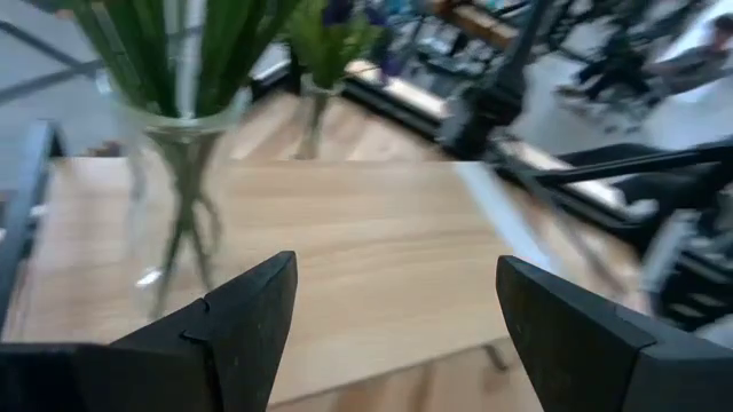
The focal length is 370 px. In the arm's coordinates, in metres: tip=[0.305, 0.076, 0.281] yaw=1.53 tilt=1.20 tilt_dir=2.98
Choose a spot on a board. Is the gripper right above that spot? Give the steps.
Board: pixel (367, 252)
Going straight down, the gripper lands: below the image
Gap right in the image: about 0.028 m
Gap up in the image: about 0.128 m
Image right, in the arm's axes = (cos(yaw), sin(yaw)) = (cos(1.53), sin(1.53)) = (0.041, 0.999)
Image up, in the arm's axes = (-sin(yaw), cos(yaw)) = (-0.999, 0.041)
Move = gap right * image right + gap up * image up = 0.028 * (0.041, 0.999) + 0.128 * (-0.999, 0.041) = (-0.127, 0.033) m
New position = tip + move = (0.305, 0.076) + (-0.127, 0.033) = (0.178, 0.109) m
Length of the move = sqrt((-0.127)^2 + 0.033^2) = 0.131 m
Lined up (within 0.02 m)? 0.131 >= 0.02, so no
